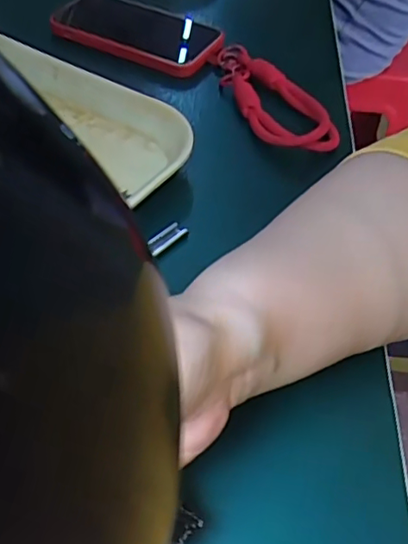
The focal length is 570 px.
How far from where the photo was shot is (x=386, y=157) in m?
0.27

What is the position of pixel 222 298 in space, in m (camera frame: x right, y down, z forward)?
(0.006, 0.009, 0.191)

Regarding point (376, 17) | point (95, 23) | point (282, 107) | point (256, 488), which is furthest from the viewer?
point (376, 17)

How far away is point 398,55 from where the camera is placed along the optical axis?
3.545 feet

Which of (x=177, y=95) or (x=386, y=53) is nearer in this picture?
(x=177, y=95)

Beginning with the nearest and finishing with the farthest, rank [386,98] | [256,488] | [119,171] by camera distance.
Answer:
[256,488] < [119,171] < [386,98]

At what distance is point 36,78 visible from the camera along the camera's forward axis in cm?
41.6

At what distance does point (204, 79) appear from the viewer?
1.483ft

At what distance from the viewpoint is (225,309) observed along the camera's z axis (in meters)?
0.19

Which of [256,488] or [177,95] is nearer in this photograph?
[256,488]

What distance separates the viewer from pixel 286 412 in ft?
0.77

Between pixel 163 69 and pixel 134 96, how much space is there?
0.08 meters

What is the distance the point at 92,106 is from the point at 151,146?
55 millimetres

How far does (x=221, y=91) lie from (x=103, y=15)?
0.17 meters

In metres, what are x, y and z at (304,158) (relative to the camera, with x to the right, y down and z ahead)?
(0.065, -0.074, 0.386)

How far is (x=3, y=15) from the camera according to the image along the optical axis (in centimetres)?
56.8

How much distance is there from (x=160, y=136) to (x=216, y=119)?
5.2cm

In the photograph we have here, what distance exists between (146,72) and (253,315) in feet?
1.06

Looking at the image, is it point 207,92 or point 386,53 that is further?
point 386,53

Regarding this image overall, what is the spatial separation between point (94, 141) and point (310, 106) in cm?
15.5

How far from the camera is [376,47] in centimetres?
105.9

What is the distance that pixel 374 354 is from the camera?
0.26 metres

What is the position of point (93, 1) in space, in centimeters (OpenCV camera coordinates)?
(-9.9, -24.1, 51.9)
